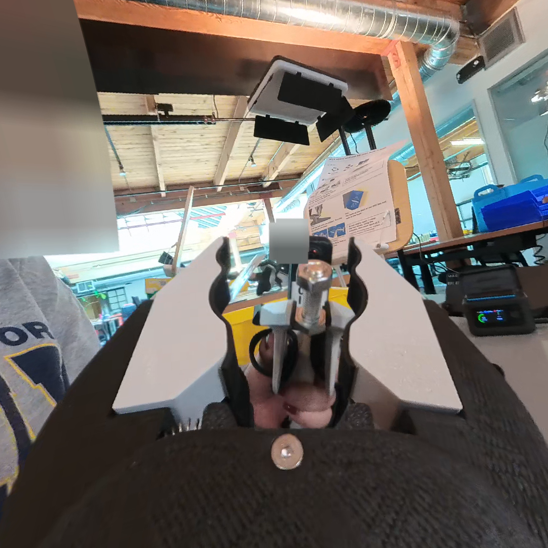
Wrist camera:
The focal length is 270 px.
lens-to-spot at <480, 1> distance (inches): 113.9
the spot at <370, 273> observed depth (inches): 4.1
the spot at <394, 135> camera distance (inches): 167.2
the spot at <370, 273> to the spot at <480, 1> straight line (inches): 190.6
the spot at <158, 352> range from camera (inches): 3.0
